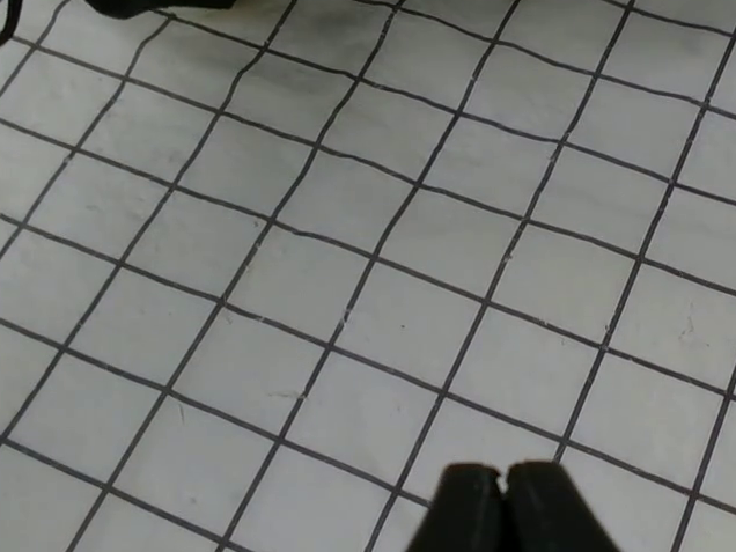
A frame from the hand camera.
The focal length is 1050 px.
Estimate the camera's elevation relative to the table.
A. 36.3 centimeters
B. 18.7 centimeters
A

